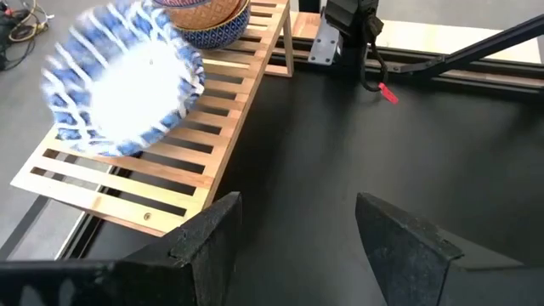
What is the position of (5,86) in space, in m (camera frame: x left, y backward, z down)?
(1.938, -1.966, -0.501)

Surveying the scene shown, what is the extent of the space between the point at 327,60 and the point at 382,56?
113 mm

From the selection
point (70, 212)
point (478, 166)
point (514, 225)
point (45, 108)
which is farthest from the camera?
point (45, 108)

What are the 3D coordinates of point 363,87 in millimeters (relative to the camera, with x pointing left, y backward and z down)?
(-177, -547, -135)

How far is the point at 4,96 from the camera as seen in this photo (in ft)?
6.288

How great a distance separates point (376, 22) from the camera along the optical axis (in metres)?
0.465

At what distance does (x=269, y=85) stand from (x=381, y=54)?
0.237m

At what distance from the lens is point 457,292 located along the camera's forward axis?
5.6 centimetres

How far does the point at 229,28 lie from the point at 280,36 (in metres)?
0.285

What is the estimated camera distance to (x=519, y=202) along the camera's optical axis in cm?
41.6

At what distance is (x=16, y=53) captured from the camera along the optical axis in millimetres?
2119

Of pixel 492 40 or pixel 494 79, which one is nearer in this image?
pixel 492 40

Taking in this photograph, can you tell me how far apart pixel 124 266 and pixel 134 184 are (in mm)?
312

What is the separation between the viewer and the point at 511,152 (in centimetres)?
45.4

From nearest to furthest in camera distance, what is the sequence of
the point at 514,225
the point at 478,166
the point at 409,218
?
the point at 409,218
the point at 514,225
the point at 478,166

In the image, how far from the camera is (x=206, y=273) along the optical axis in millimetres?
67

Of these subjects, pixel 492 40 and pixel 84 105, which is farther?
pixel 492 40

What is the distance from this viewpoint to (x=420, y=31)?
590 mm

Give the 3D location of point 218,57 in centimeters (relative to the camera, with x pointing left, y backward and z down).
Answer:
(8.0, -39.4, -14.1)

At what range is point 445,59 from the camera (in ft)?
1.579

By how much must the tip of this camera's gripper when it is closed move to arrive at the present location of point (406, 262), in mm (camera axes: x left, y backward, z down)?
(-25, 37, 9)

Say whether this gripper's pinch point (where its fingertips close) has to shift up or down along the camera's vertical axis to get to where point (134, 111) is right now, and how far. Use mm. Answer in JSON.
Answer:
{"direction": "up", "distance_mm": 73}

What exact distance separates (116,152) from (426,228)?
0.288 m

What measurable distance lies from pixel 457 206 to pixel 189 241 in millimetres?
475

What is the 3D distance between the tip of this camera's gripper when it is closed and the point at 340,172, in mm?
377

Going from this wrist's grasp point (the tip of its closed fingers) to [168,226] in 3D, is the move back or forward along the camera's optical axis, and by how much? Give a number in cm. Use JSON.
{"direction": "forward", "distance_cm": 17.9}

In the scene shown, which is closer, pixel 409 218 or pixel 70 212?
pixel 409 218
